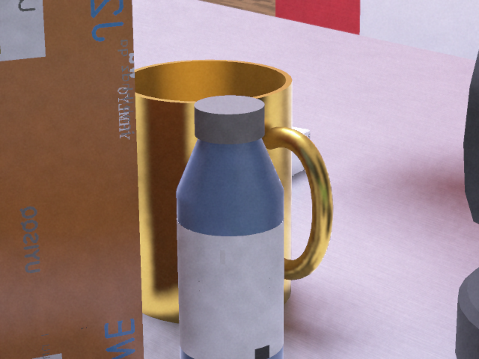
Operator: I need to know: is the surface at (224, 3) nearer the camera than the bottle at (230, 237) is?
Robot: no
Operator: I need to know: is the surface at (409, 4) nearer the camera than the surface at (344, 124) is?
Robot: no
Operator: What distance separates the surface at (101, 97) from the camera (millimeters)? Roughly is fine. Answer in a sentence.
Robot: It's about 563 millimetres away.
